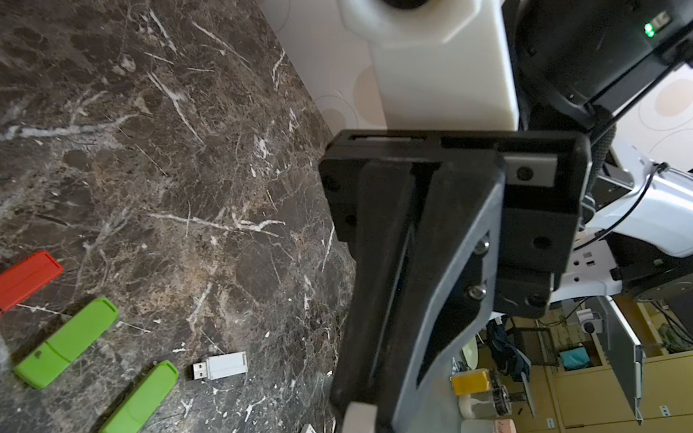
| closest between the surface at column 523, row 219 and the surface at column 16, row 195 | The surface at column 523, row 219 |
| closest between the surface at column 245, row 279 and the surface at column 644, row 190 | The surface at column 644, row 190 |
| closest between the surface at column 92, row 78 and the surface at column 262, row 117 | The surface at column 92, row 78 |
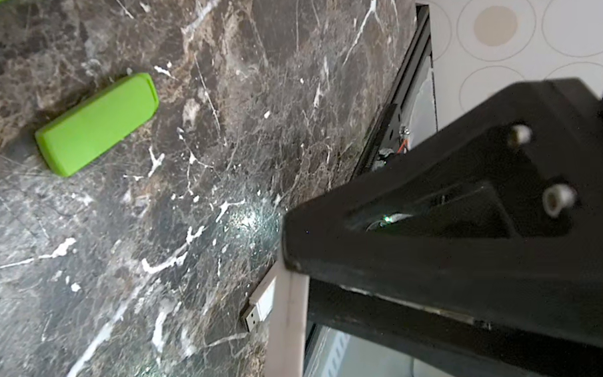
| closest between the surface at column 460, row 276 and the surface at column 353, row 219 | The surface at column 460, row 276 |
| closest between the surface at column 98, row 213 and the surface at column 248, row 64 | The surface at column 98, row 213 |
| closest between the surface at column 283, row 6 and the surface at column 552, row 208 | The surface at column 552, row 208 |
